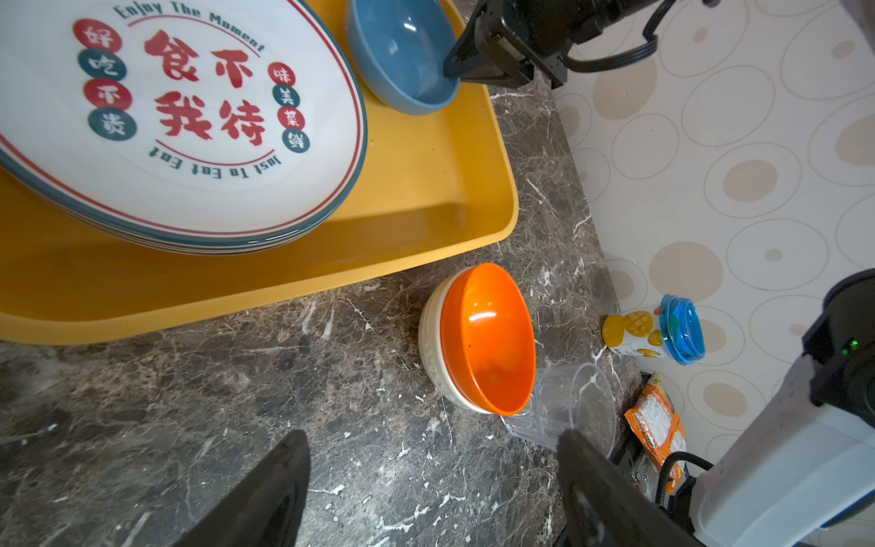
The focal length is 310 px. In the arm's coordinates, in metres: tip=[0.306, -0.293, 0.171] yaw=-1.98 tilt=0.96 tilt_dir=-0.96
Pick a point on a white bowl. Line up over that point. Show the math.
White bowl: at (433, 350)
Spot straight below the gripper: (293, 411)
Offset right in the picture ≈ 0.081 m
Offset up in the picture ≈ 0.039 m
Picture right, in the arm's axes = (cos(yaw), sin(yaw)) = (cos(-1.98), sin(-1.98)) = (-0.398, -0.917)
Picture up, in the arm's axes = (-sin(yaw), cos(yaw)) = (0.917, -0.398)
Move = offset right · picture right + offset up · picture up = 0.081 · (-0.398, -0.917) + 0.039 · (0.917, -0.398) = (0.004, -0.090) m
Target = tip + move = (0.306, -0.293) + (0.004, -0.090) = (0.310, -0.383) m
Length of the move = √(0.004² + (-0.090)²) = 0.090 m
Lined up before moving (within 0.02 m)? 0.090 ≥ 0.02, so no
